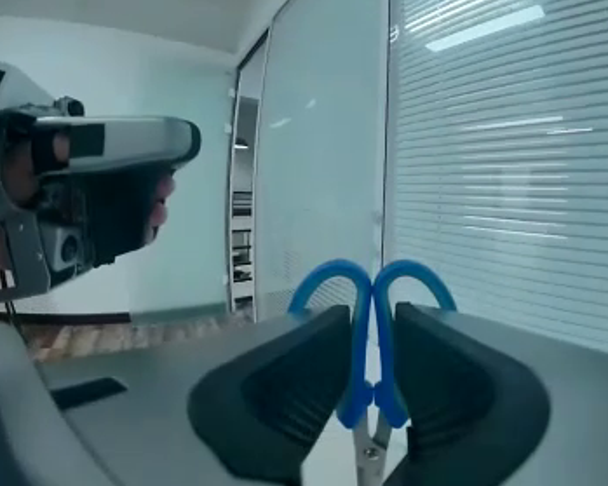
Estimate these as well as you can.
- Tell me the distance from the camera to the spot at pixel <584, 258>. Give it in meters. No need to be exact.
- 0.29 m
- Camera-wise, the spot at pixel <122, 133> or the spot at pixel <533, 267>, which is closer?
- the spot at pixel <122, 133>
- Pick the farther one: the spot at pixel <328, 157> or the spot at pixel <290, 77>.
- the spot at pixel <290, 77>
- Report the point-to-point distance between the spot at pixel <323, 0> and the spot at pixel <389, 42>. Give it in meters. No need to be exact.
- 0.57 m
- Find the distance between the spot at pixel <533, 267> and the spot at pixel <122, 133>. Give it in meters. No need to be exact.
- 0.57 m
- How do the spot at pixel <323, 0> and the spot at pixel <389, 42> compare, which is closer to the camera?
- the spot at pixel <389, 42>
